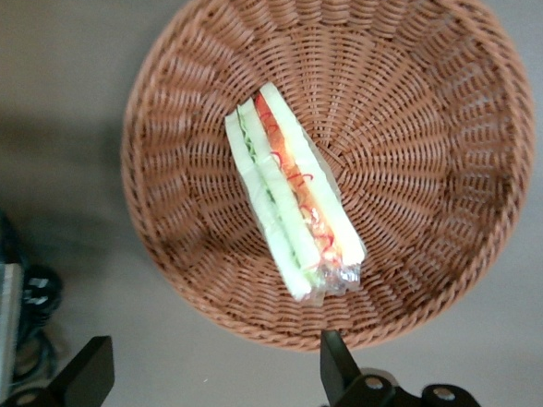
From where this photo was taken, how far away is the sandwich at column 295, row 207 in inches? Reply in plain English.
It's about 8.6 inches away.
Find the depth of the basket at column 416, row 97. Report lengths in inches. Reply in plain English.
About 11.2 inches from the camera.
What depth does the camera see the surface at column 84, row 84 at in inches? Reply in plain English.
It's about 11.6 inches away.
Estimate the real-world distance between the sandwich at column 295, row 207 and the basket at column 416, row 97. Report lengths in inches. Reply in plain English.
5.9 inches or so.
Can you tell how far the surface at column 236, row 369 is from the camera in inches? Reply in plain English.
I'd estimate 14.2 inches.
